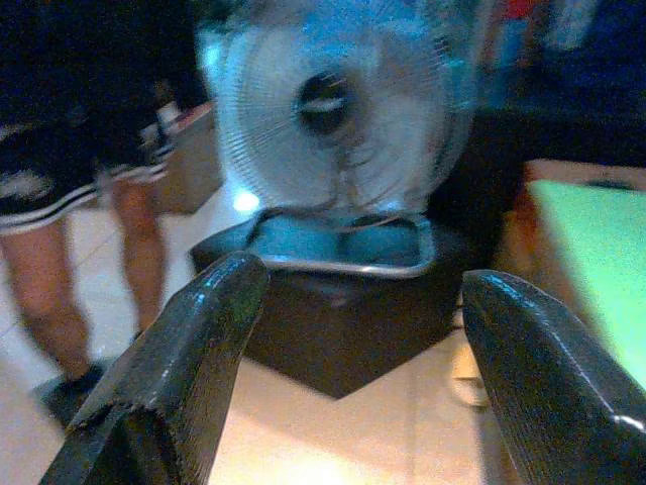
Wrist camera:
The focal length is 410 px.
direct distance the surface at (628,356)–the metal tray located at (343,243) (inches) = 21.4
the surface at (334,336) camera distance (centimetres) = 78.5
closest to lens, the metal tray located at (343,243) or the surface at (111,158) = surface at (111,158)
